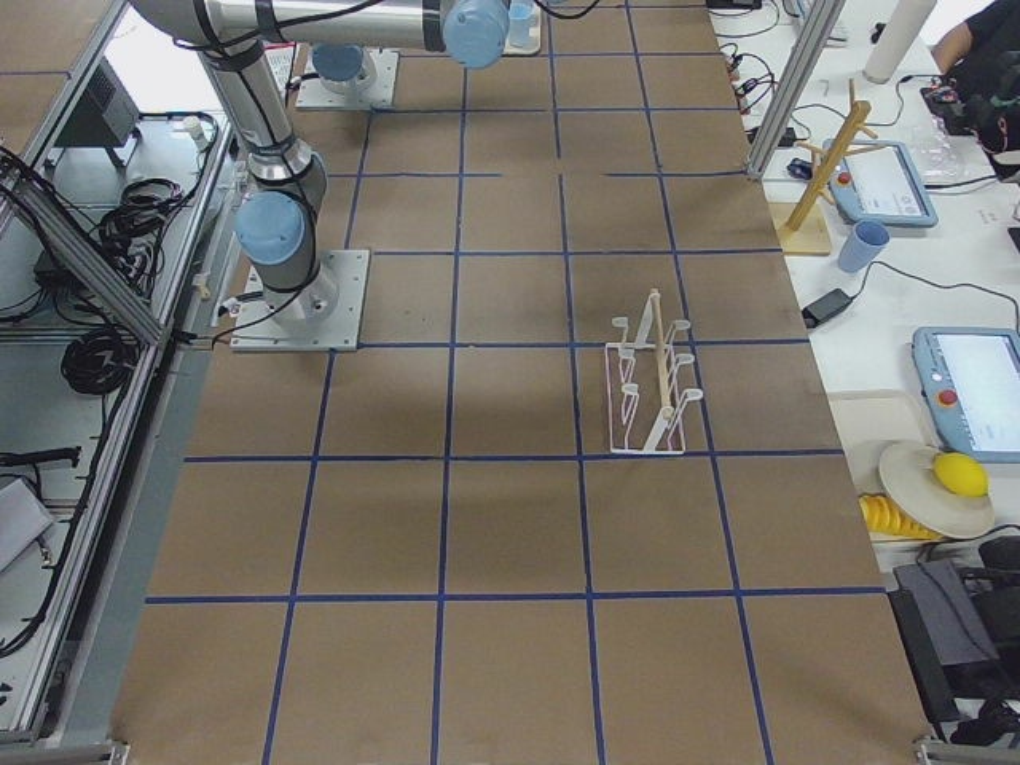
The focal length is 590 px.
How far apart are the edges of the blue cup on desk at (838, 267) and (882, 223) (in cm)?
12.5
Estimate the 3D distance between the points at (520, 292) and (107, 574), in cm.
152.7
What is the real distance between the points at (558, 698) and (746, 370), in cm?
68.4
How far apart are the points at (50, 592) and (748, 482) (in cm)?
177.6
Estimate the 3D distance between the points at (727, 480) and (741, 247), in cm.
55.4
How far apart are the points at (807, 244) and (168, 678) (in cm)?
152.8
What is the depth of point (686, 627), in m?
0.921
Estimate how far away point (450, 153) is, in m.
1.451
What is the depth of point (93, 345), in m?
1.946
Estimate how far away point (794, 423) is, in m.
1.088
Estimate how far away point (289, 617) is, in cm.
93.2
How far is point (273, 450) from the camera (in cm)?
107.0
